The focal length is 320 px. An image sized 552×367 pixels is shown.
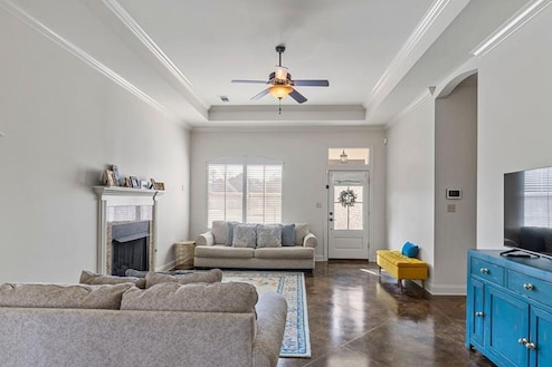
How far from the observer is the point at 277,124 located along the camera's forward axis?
22.4 ft

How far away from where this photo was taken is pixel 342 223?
698 centimetres

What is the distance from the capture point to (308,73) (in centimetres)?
468

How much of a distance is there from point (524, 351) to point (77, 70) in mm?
4774

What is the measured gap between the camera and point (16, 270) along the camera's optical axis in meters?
2.70

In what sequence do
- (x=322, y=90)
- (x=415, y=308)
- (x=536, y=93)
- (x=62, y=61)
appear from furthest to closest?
(x=322, y=90), (x=415, y=308), (x=62, y=61), (x=536, y=93)

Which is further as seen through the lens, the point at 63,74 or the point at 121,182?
the point at 121,182

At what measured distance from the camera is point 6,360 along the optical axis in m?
1.61

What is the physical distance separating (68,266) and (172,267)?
283 centimetres

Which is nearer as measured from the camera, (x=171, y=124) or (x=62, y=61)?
(x=62, y=61)

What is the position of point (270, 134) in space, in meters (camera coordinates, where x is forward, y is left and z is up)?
(7.19, 0.10, 1.08)

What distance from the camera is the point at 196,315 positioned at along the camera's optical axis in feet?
5.22

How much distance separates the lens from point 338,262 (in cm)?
677

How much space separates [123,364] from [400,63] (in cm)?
427

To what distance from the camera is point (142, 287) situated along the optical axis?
2020 mm

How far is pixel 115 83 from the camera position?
14.1 ft

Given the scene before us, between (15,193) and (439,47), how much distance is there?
422 centimetres

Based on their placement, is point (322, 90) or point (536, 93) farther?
point (322, 90)

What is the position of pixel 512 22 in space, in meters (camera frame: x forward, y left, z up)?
(2.79, -2.05, 1.39)

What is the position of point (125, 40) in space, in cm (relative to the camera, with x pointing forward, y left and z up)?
(345, 157, 149)

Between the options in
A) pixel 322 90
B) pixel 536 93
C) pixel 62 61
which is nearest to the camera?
pixel 536 93

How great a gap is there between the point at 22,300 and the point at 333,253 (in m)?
5.93

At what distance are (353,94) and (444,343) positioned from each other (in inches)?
164
